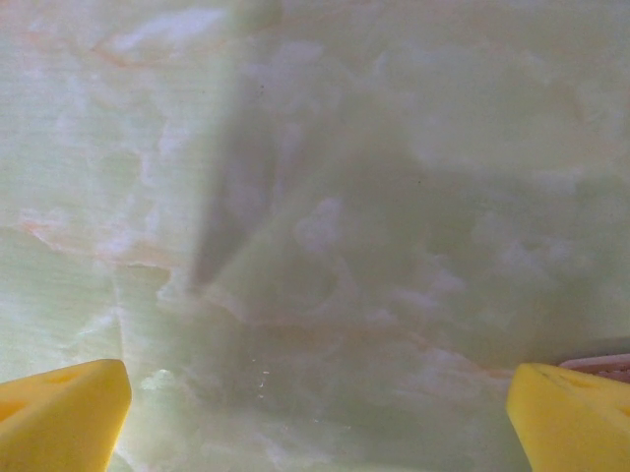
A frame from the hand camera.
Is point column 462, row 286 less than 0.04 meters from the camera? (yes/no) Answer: no
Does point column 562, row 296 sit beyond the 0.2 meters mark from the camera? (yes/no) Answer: no
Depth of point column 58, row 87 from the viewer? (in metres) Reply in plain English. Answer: Measured from the camera, point column 58, row 87 is 0.101 meters away.
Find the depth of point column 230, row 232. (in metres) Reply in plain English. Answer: Point column 230, row 232 is at a depth of 0.098 meters.
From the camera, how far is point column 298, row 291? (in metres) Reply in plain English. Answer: Relative to the camera, point column 298, row 291 sits at a depth of 0.097 meters.
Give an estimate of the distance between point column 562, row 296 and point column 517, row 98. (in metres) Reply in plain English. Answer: Measured in 3D, the distance from point column 562, row 296 to point column 517, row 98 is 0.047 meters.
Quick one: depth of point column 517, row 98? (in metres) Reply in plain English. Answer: Point column 517, row 98 sits 0.088 meters from the camera.
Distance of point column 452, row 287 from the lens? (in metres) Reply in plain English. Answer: The range from the camera to point column 452, row 287 is 0.093 meters.
